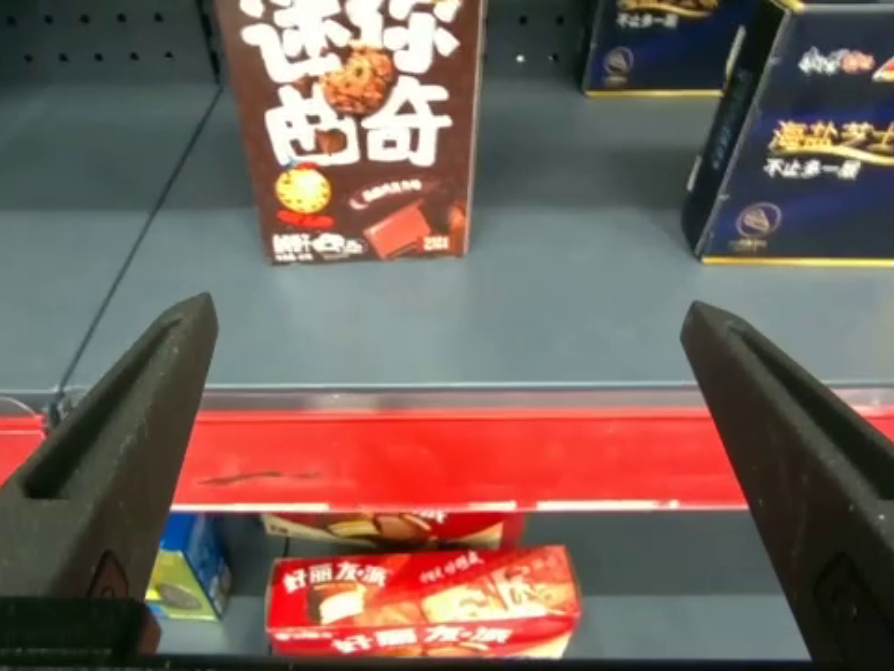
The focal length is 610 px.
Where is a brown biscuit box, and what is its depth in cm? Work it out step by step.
Position in the image: (360, 129)
Edge pixels: (243, 132), (475, 132)
Size in pixels = 475 − 243 = 232 px
Physical size ≈ 9.0 cm
Distance from the camera = focal length × physical size ÷ size in pixels = 610 × 9.0 ÷ 232 = 23.7 cm
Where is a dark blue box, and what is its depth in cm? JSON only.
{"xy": [859, 138], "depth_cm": 23.3}
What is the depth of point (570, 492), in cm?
23.0
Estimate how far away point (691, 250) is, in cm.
28.0
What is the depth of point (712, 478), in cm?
22.7
